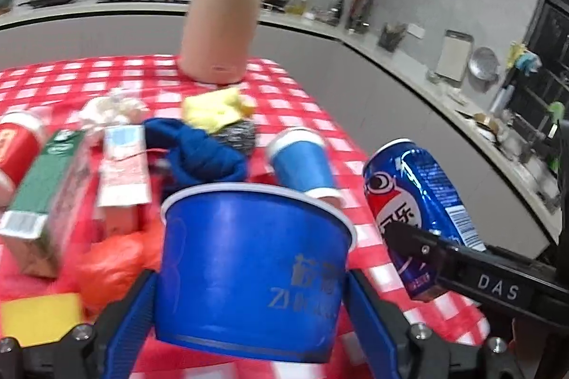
Prompt: Quick one: is the blue paper bowl at (254, 268) under 3.3 centimetres wide? Answer yes or no.
Response: No.

Prompt: Which sits further from the lens, the blue paper bowl at (254, 268) or the red cup at (7, 158)? Reply in plain English.
Response: It's the red cup.

